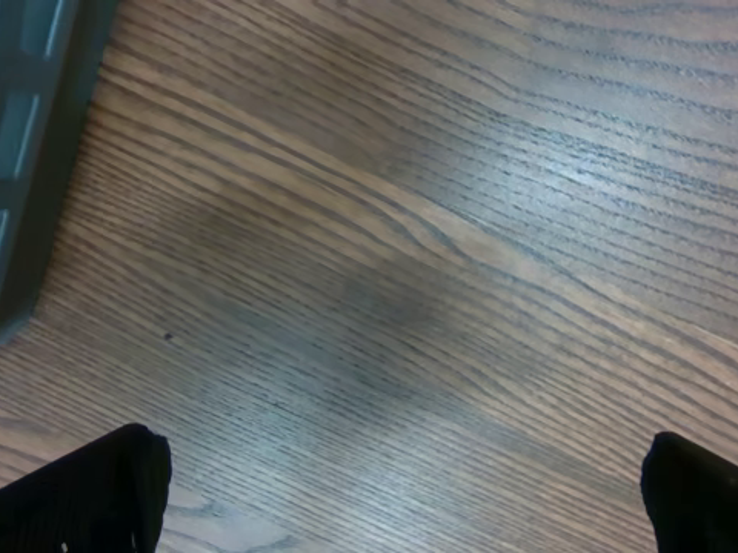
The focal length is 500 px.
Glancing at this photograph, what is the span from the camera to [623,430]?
20.5cm

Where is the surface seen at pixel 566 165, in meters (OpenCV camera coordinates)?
(0.076, -0.043, 0.186)

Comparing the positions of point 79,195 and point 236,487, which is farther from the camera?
point 236,487

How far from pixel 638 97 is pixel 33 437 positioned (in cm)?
29.1

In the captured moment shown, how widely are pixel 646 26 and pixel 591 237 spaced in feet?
0.257

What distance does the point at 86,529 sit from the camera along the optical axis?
0.262ft

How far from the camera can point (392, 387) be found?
0.210 meters

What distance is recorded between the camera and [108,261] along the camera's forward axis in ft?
0.692

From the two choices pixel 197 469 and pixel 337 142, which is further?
pixel 197 469

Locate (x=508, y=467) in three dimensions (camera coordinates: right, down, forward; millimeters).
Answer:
(61, 83, 213)

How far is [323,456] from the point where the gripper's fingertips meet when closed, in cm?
13.5

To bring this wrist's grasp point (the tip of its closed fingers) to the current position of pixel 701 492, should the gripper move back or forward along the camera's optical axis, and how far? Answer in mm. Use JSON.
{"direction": "back", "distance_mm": 20}

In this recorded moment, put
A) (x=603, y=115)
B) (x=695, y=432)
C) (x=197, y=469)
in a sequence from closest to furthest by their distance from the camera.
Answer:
(x=603, y=115) → (x=695, y=432) → (x=197, y=469)

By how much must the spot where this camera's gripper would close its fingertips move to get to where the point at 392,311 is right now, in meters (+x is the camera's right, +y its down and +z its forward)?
(0.005, -0.020, 0.109)

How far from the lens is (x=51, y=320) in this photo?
0.718ft

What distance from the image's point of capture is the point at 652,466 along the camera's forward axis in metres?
0.090

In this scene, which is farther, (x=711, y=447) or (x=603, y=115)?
(x=711, y=447)

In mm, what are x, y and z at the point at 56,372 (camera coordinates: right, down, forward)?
(-135, 42, 224)

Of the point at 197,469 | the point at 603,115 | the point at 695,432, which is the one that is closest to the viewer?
the point at 603,115

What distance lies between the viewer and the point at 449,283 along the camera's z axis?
0.199 metres

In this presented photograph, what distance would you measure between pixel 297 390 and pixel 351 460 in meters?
0.039

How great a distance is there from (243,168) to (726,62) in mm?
185

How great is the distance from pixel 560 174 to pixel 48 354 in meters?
0.226

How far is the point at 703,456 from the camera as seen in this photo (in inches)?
3.03

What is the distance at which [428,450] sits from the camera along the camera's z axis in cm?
21.4

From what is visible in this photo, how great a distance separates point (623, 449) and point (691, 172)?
117 mm

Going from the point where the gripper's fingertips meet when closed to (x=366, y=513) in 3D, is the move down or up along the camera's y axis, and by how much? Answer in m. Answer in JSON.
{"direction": "down", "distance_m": 0.072}
